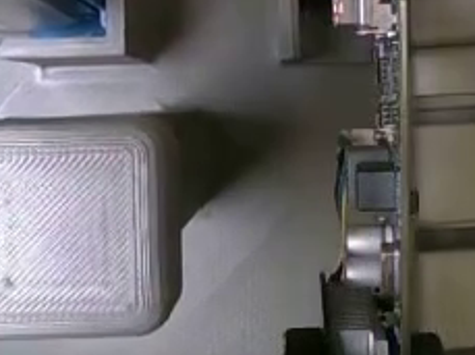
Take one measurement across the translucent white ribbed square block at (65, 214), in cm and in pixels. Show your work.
Actual span ≈ 2.8 cm
Edge pixels: (63, 118), (69, 334)
Apparent span = sqrt((69 - 63)^2 + (334 - 118)^2) = 216 px
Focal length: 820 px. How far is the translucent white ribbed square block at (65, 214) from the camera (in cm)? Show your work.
Depth = focal length * actual span / apparent span = 820 * 2.8 / 216 = 10.6 cm
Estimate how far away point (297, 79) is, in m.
0.250
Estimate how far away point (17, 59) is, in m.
0.213
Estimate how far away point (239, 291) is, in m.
0.248
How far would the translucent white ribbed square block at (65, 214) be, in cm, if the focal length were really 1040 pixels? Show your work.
Depth = focal length * actual span / apparent span = 1040 * 2.8 / 216 = 13.5 cm
